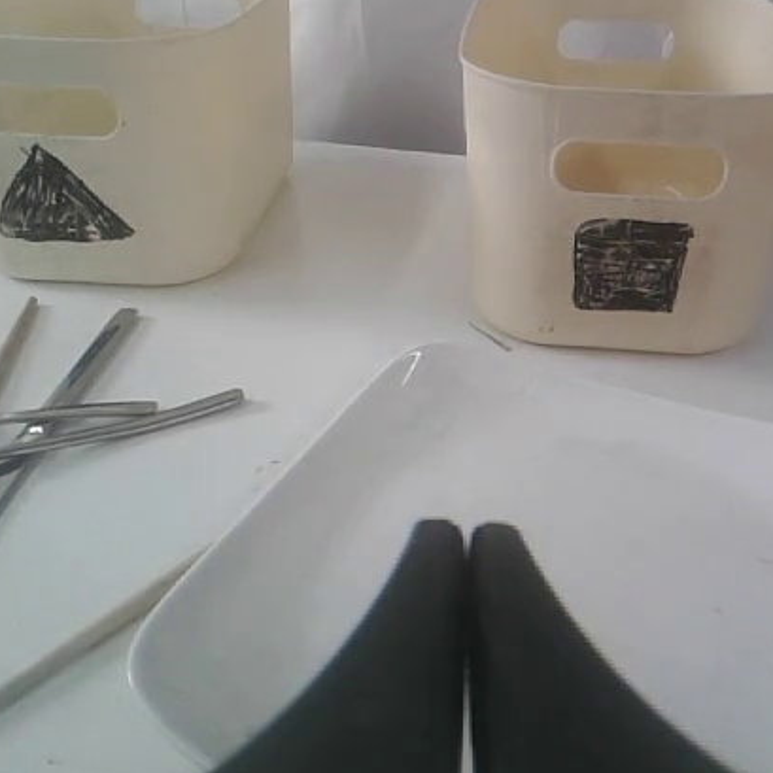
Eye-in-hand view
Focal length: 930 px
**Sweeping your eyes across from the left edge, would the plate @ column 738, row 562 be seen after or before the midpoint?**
after

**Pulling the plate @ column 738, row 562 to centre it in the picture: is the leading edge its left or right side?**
left

